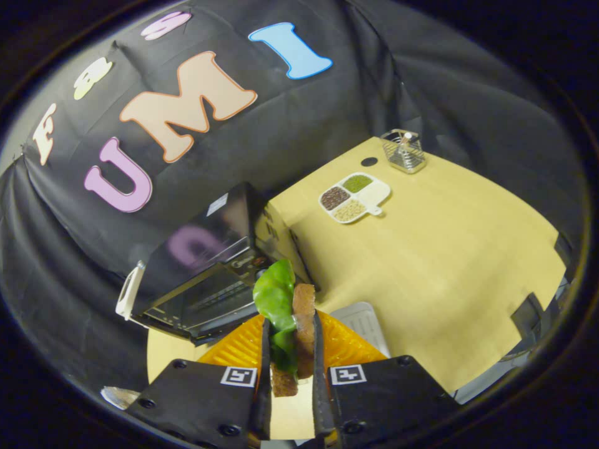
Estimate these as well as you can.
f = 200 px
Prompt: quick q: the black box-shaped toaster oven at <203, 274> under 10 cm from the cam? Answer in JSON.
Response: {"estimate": false}

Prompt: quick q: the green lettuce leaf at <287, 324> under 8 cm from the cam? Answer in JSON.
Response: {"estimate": false}

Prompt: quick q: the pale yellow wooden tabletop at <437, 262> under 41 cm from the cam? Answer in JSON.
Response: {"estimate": true}

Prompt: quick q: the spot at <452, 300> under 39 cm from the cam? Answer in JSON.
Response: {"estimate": true}

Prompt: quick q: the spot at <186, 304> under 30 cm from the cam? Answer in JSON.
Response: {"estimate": false}

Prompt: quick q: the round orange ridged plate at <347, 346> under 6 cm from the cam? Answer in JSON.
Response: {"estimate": false}

